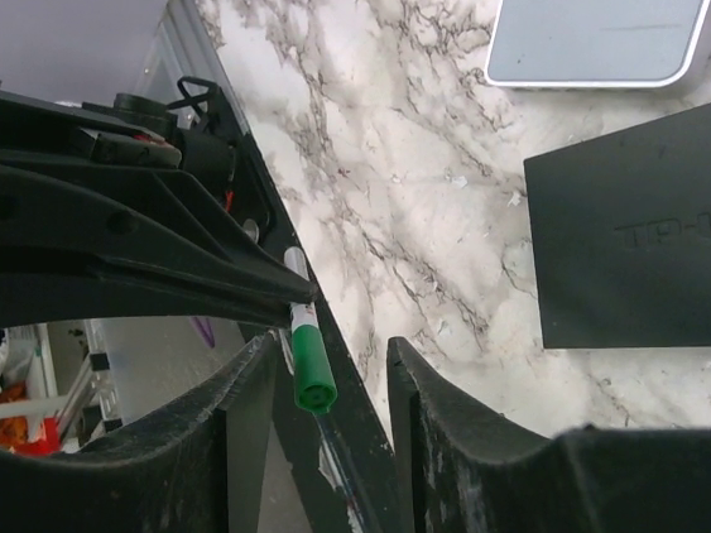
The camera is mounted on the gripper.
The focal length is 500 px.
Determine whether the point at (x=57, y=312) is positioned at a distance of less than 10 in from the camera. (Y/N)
Y
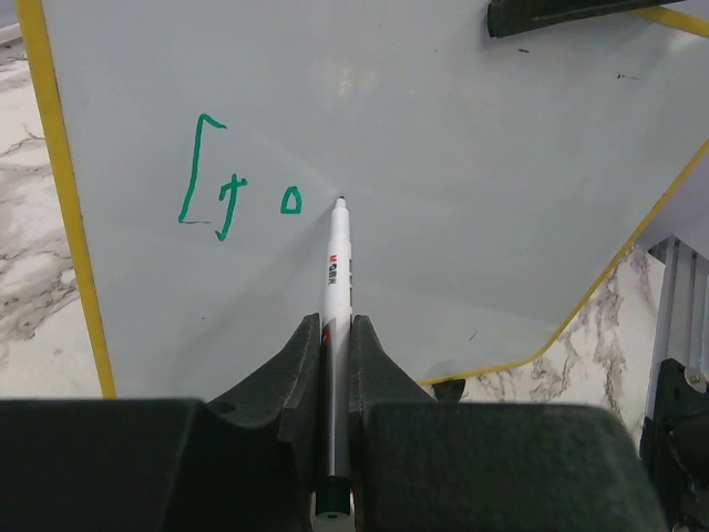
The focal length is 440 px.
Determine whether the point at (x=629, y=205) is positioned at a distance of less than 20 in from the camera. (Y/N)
Y
